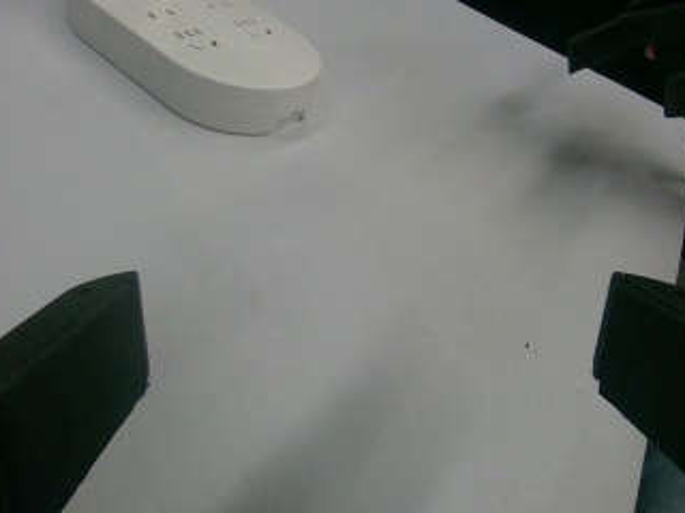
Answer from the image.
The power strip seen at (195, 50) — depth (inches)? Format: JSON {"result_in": 9.8}
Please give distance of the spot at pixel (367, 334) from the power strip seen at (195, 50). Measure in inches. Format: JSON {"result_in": 7.0}
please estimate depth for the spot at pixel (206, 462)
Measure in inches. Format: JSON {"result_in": 5.8}
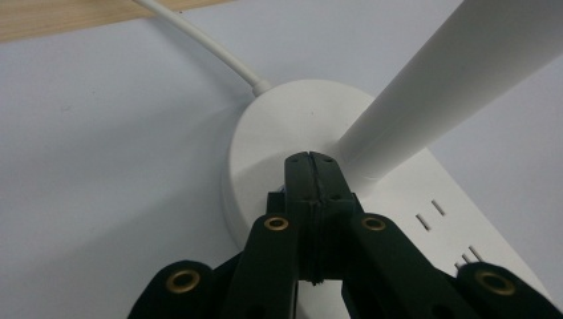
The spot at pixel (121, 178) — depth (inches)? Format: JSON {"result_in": 4.9}
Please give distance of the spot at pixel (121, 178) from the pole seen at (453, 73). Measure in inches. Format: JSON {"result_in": 5.0}
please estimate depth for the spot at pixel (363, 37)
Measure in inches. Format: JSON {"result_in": 8.9}
